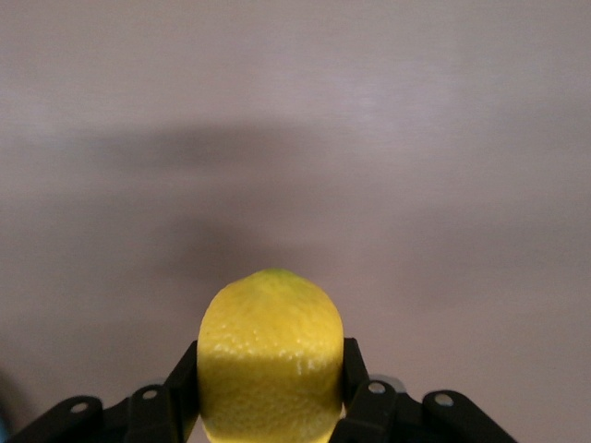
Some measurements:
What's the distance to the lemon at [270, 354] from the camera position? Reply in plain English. 124 mm.
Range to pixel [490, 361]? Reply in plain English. Somewhere near 314 mm.
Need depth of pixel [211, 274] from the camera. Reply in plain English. 293 mm or so.
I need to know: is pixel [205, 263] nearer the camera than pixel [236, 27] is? No
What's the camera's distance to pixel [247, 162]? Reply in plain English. Roughly 268 mm from the viewpoint.
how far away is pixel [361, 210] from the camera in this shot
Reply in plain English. 277 mm.
